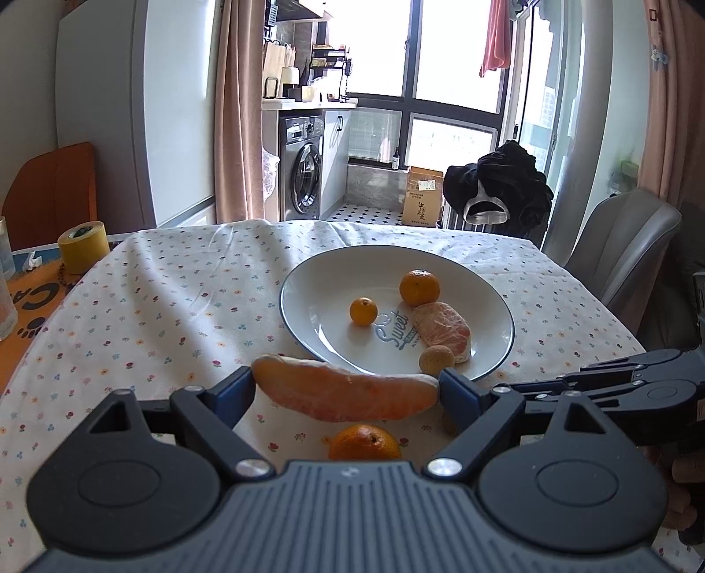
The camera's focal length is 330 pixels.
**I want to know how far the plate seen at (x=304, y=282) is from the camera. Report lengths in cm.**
30.7cm

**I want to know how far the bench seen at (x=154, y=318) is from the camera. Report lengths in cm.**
28.1cm

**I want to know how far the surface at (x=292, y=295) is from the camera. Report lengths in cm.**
28.4cm

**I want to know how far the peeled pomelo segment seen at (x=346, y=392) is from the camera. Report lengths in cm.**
12.5cm

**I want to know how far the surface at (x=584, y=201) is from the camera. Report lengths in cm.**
102.0cm

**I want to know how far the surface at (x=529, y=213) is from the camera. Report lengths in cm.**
106.1cm

